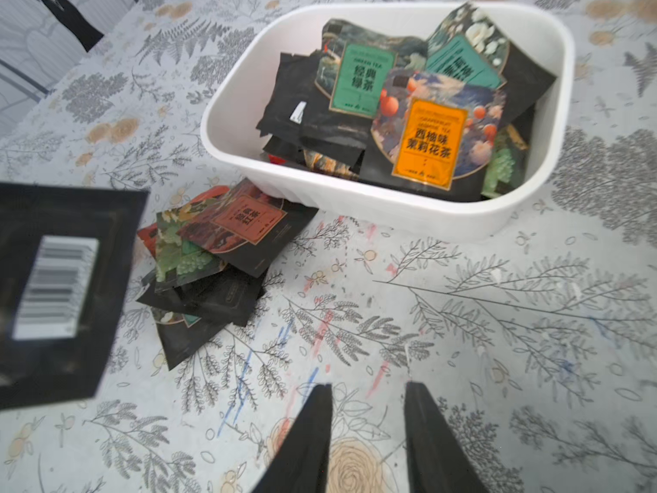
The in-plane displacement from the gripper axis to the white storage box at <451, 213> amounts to 41 millimetres to the right and 30 millimetres up.
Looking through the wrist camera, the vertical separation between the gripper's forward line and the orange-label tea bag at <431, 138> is 55 millimetres up.
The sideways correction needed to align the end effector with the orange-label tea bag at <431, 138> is 39 millimetres to the right.
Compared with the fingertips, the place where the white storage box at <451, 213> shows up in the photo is higher.
